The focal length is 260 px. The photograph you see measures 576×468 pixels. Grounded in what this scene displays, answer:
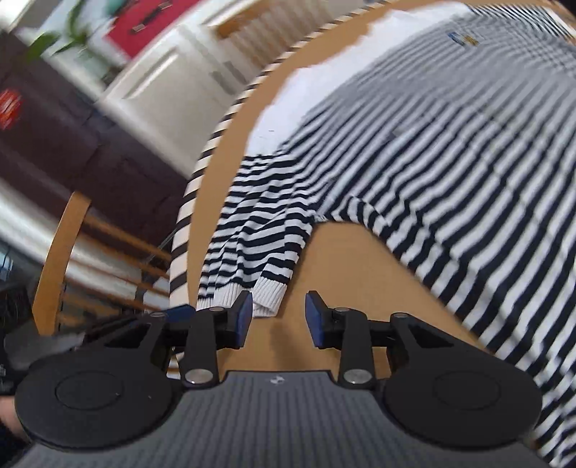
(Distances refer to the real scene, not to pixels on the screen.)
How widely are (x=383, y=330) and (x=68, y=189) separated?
199.9cm

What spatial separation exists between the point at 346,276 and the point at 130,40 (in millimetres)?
1242

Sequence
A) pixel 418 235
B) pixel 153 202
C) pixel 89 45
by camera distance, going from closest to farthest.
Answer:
pixel 418 235 < pixel 89 45 < pixel 153 202

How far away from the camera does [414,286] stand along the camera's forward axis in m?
0.16

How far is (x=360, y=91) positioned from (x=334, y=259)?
0.759ft

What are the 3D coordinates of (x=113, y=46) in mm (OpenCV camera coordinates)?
(-761, -868, 823)

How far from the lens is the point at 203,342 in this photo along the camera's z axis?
0.07 m

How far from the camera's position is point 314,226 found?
0.23 m

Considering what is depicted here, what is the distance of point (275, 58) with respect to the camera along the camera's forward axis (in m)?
0.97

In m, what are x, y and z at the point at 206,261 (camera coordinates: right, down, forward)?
(-0.078, 0.028, 0.285)

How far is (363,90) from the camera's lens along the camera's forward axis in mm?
293

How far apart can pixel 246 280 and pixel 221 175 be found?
0.625 feet

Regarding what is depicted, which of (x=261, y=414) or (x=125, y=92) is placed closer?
(x=261, y=414)

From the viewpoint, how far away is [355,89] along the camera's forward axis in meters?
0.30

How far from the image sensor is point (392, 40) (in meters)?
0.32

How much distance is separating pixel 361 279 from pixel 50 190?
2014 mm

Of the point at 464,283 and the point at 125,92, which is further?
the point at 125,92

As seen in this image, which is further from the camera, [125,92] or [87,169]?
[87,169]

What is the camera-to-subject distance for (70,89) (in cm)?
103.4

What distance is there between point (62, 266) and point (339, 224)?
72.1cm

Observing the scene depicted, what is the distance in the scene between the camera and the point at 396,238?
0.18m

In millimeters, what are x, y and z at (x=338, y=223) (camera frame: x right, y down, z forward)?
(50, -10, 216)

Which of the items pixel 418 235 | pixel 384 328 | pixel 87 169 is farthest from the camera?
pixel 87 169
